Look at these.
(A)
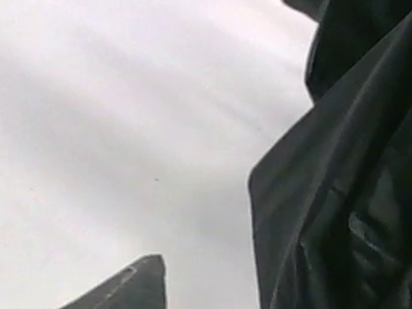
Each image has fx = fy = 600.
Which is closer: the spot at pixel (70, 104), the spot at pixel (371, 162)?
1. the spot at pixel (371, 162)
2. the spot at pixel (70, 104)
1. the spot at pixel (371, 162)
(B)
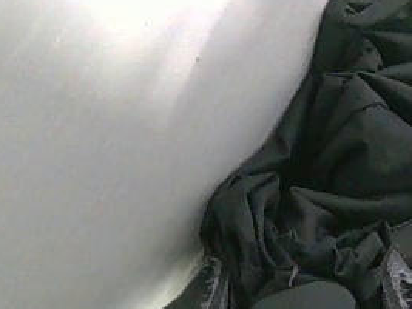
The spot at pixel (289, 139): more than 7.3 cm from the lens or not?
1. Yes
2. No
1. Yes
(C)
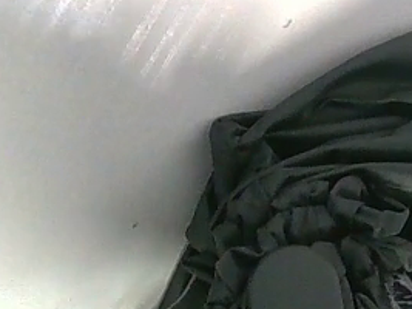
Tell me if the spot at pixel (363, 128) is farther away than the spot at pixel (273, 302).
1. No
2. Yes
2. Yes
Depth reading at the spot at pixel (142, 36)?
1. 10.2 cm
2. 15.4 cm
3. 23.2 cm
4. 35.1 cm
1. 10.2 cm
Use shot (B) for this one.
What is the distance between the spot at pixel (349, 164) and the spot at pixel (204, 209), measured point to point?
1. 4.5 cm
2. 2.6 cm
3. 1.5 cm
1. 4.5 cm
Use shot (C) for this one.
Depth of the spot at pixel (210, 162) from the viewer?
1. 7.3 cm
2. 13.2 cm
2. 13.2 cm
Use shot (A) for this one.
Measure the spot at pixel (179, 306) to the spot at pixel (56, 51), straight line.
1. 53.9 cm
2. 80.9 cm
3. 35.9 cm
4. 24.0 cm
4. 24.0 cm
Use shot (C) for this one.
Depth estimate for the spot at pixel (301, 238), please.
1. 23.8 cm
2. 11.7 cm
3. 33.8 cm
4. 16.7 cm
2. 11.7 cm
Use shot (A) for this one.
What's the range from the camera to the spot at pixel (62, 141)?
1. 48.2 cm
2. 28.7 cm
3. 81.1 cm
1. 48.2 cm
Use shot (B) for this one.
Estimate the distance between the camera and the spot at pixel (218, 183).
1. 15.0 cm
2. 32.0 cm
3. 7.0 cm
1. 15.0 cm
